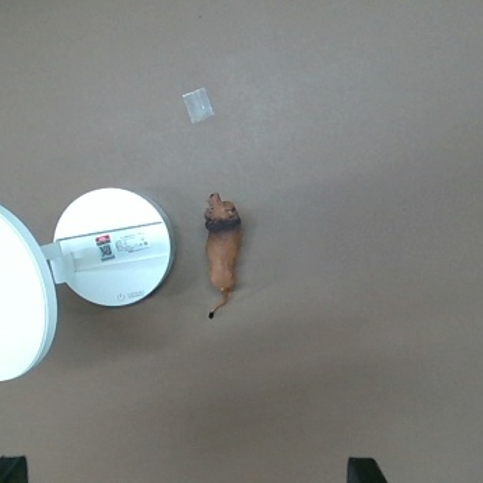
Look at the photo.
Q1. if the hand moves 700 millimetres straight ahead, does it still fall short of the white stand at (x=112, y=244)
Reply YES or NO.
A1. NO.

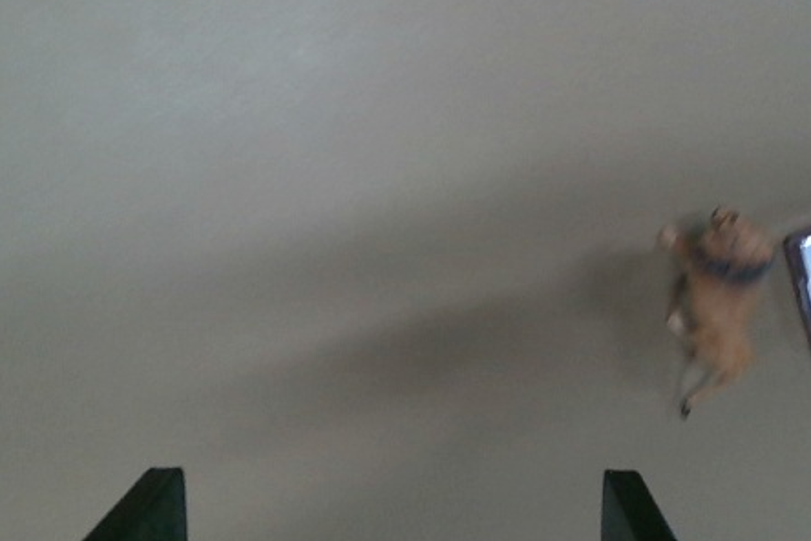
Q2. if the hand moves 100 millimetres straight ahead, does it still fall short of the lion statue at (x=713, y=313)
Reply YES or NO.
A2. YES.

